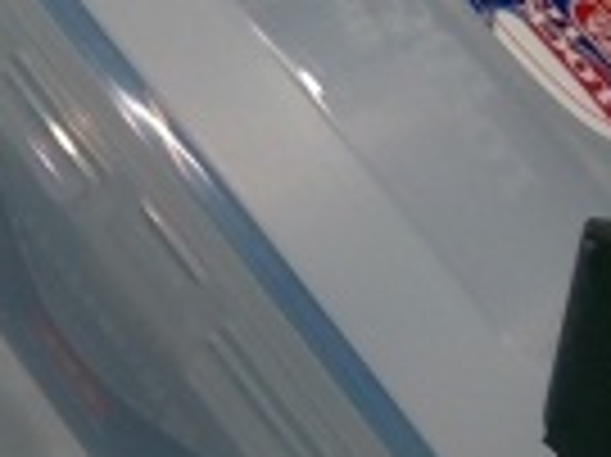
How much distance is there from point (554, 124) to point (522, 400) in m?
0.05

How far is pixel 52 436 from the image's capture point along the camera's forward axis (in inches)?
6.28

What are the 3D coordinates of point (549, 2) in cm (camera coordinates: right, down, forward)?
(3.7, -3.6, 17.1)

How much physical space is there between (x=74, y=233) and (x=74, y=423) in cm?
5.1

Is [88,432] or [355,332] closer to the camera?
[355,332]

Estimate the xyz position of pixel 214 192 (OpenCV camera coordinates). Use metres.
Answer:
(-0.010, -0.004, 0.111)

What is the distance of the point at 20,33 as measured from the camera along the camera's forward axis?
0.374 feet

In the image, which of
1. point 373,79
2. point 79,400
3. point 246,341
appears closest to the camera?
point 246,341

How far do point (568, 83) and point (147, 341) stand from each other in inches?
3.10

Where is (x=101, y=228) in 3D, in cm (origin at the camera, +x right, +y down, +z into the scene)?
(-2.5, 0.0, 11.8)

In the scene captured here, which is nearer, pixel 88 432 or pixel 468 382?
pixel 468 382

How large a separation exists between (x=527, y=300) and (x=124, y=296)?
51 millimetres

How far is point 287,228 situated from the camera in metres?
0.12

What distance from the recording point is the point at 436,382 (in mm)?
117

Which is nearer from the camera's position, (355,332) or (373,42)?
(355,332)

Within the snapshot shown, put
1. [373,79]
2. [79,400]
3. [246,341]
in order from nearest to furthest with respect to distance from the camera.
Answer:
[246,341] → [373,79] → [79,400]

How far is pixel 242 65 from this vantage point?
0.12 meters

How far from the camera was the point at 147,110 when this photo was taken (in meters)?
0.11

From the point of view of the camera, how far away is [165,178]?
0.11 metres

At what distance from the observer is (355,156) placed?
0.419 feet

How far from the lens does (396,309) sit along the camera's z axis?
0.12 m

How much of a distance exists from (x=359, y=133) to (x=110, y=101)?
0.113 ft
